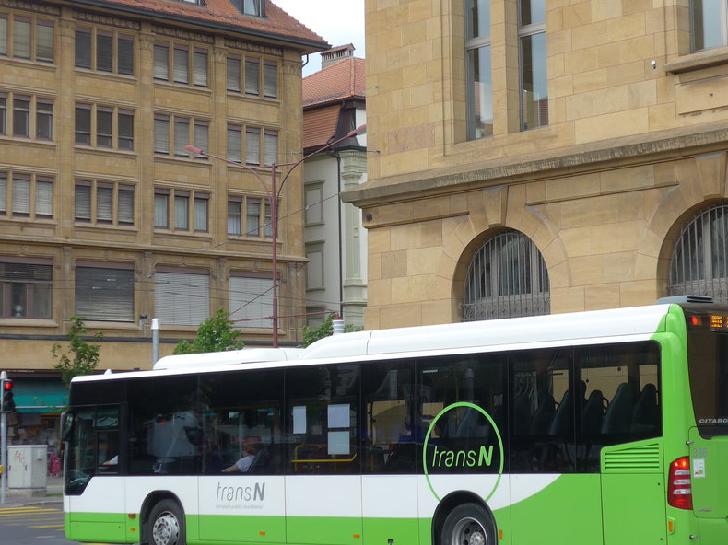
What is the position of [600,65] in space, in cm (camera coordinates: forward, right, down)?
(2368, 375, -329)

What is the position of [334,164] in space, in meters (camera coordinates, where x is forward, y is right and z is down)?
(68.68, -1.37, -4.96)

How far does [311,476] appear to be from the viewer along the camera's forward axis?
698 inches

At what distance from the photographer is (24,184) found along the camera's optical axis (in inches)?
2240

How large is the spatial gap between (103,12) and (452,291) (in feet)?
122

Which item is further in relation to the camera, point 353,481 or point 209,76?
point 209,76

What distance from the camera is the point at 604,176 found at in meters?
23.4

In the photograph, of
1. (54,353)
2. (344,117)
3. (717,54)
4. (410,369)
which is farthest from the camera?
(344,117)

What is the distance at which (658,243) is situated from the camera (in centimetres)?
2266

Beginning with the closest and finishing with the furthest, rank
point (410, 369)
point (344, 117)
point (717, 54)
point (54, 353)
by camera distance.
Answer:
point (410, 369) < point (717, 54) < point (54, 353) < point (344, 117)

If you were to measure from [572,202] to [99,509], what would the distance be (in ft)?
29.1

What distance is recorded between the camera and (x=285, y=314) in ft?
209

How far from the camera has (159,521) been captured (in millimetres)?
19882

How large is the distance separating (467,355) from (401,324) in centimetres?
1073

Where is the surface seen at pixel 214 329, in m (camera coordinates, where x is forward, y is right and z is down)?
(51.37, -5.11, 1.94)

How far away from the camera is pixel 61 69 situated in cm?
5819

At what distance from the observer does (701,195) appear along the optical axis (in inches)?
872

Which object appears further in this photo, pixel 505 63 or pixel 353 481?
pixel 505 63

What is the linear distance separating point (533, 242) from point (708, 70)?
4272 millimetres

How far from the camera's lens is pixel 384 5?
2731 cm

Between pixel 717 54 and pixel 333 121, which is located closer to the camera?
pixel 717 54

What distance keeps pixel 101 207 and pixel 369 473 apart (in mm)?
43502

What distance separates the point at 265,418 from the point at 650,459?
18.6 ft
